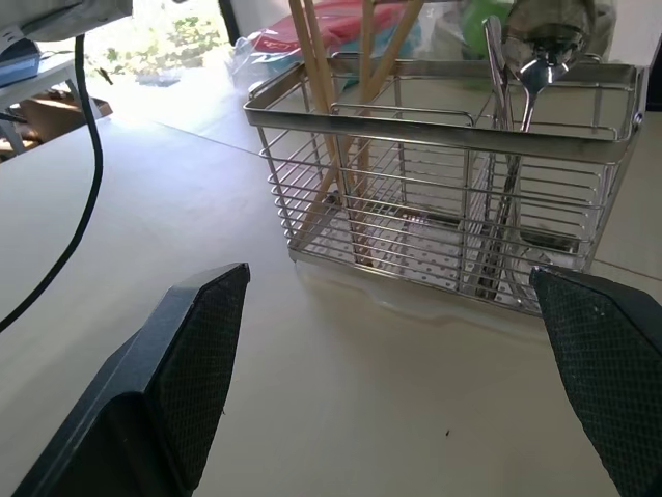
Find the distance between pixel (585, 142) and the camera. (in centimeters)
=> That's 17.1 centimeters.
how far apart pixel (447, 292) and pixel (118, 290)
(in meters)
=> Somewhere around 0.275 meters.
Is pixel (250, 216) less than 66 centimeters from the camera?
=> yes
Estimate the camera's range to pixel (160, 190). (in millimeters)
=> It's roughly 482 millimeters from the lens.
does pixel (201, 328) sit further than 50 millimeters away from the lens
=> yes
